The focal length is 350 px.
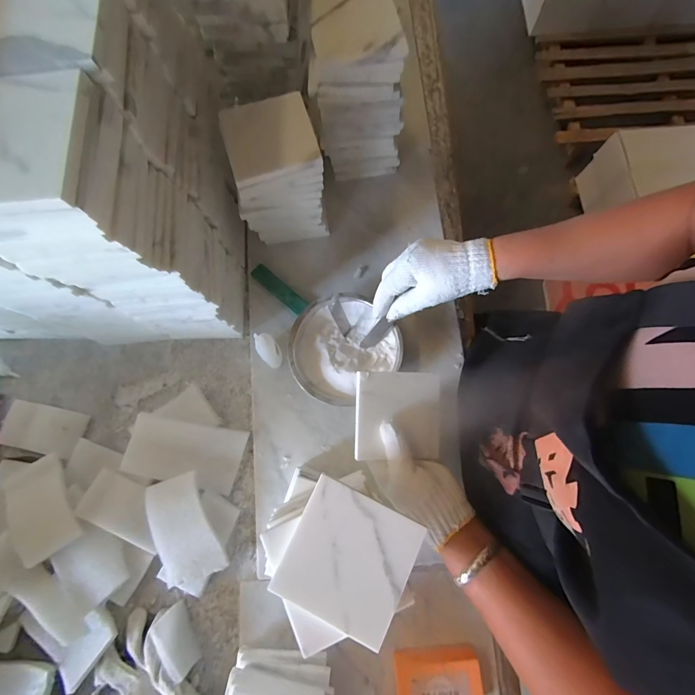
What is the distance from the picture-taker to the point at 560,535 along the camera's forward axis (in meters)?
0.252

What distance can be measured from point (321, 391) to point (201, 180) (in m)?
0.290

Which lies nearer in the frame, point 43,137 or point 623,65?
point 43,137

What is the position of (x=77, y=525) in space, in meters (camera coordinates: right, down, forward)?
(-0.332, 0.220, 0.430)

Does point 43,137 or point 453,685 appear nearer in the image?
point 43,137

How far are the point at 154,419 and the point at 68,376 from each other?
0.168 meters

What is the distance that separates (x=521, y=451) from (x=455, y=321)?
0.740 feet

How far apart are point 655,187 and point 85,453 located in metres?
1.554

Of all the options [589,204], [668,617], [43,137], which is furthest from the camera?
[589,204]

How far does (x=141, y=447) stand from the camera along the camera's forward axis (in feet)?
1.469

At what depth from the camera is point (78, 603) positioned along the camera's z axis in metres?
0.424

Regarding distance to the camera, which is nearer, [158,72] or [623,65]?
[158,72]

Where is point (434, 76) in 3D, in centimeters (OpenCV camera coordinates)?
(15.3, -47.9, 61.6)

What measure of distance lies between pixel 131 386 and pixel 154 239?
0.288 m

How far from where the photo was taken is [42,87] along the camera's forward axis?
230 millimetres

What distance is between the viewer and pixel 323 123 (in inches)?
17.73

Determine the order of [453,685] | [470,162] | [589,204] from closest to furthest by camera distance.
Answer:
[453,685] → [589,204] → [470,162]

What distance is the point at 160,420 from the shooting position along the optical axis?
46.2cm

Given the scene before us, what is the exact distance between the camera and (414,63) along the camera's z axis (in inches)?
24.24

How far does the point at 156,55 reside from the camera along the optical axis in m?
0.318

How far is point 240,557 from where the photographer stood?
1.494 ft

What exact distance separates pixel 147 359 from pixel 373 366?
0.337 m

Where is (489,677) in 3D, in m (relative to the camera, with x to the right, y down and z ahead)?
(0.169, 0.392, 0.415)
